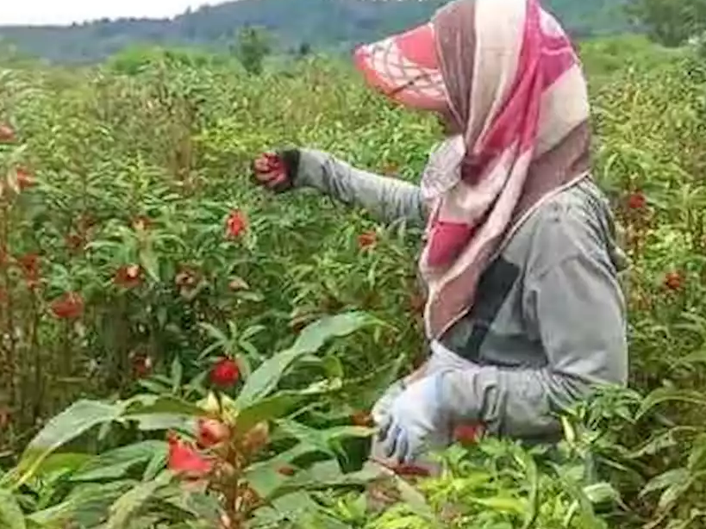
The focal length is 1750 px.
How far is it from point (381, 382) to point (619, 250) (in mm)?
462

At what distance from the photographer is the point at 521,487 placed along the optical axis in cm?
152

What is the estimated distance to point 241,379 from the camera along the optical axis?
2.73 metres

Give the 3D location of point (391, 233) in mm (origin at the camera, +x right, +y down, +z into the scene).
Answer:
(70, -57, 3173)

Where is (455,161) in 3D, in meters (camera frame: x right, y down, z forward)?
(0.14, -0.14, 2.46)

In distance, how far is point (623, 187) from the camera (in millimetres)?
3653

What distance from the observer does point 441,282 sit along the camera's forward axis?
243cm

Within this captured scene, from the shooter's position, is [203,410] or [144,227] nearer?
[203,410]

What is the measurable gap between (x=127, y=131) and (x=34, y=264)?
169 centimetres

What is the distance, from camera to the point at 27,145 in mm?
3475

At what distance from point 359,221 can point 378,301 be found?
236mm

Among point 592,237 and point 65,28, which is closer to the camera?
point 592,237

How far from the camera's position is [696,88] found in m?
5.46

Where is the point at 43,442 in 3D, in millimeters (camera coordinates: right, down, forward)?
(-257, 148, 1457)

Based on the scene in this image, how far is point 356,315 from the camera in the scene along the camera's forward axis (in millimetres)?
1800

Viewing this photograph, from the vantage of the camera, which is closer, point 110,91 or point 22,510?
point 22,510

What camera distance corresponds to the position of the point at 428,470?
6.93 ft

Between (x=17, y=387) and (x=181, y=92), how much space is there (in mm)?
1709

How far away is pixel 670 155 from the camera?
4747mm

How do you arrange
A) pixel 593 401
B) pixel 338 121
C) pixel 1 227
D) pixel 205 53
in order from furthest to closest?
pixel 205 53
pixel 338 121
pixel 1 227
pixel 593 401

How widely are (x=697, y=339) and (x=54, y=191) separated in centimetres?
123

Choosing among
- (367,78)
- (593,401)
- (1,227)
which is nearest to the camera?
(593,401)

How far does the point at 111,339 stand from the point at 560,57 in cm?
133
